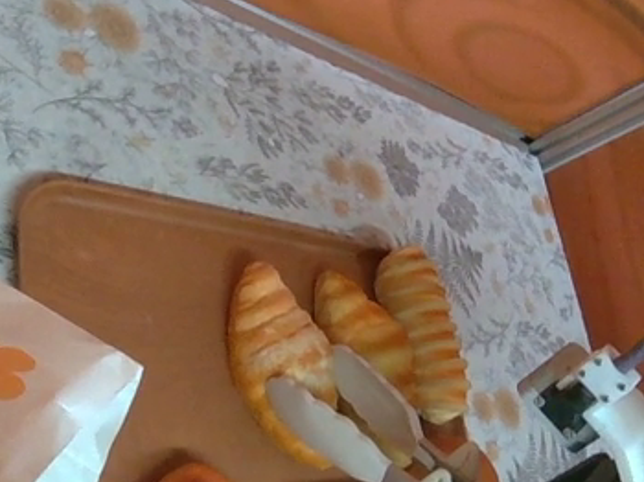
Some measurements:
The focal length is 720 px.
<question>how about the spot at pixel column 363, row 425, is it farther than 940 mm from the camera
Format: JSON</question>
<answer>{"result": false}</answer>
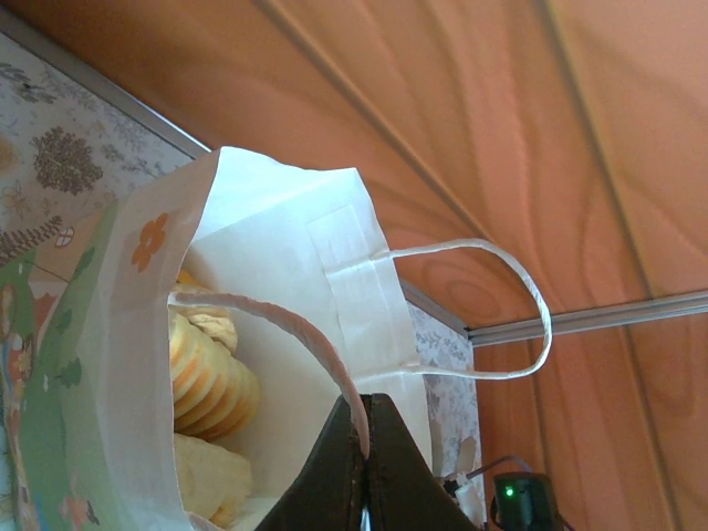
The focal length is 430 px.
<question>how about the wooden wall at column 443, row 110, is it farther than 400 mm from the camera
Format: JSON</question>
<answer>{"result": true}</answer>
